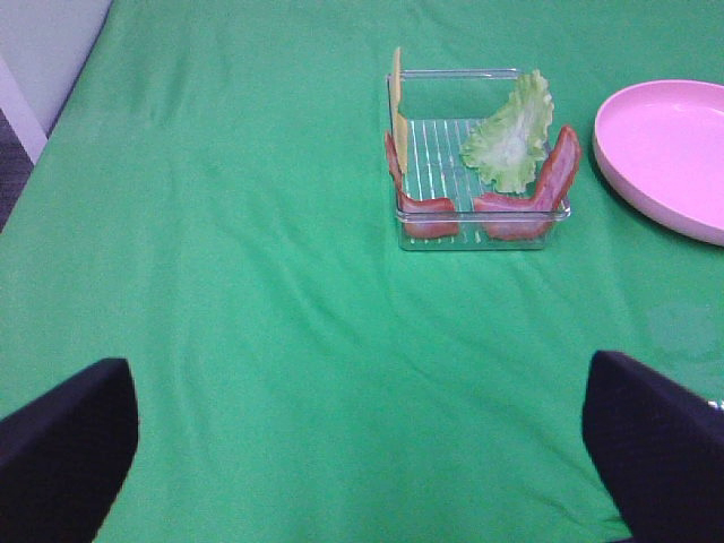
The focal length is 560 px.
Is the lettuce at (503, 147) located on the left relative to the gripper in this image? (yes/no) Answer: no
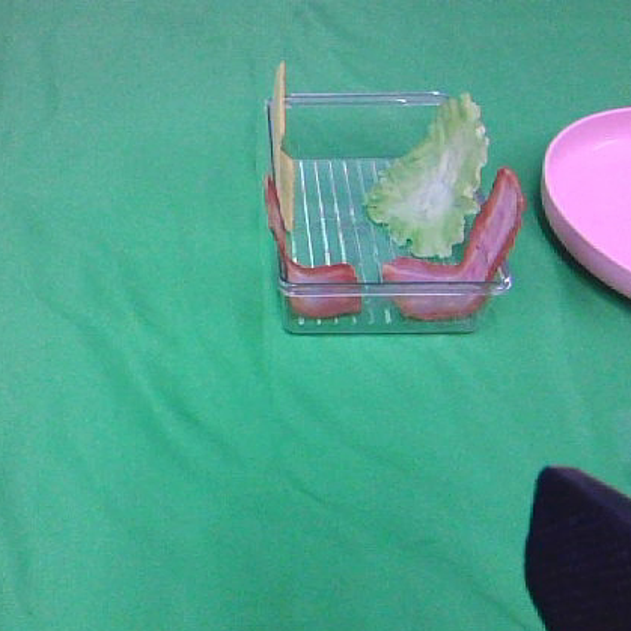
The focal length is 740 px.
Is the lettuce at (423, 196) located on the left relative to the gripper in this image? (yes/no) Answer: no
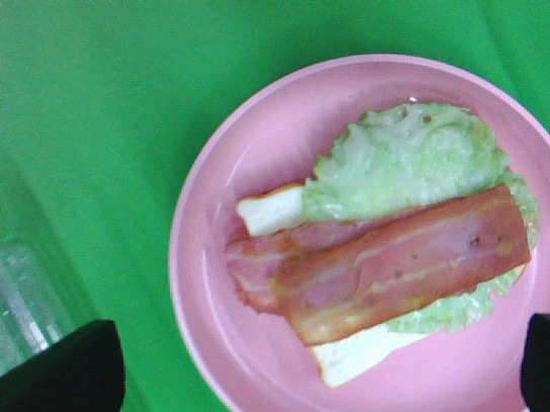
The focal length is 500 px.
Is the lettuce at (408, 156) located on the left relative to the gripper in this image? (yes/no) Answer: no
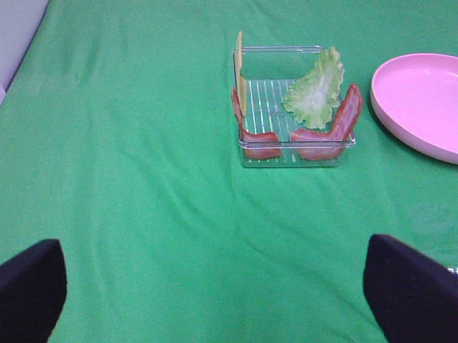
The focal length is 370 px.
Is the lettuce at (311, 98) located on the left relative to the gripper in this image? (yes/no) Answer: no
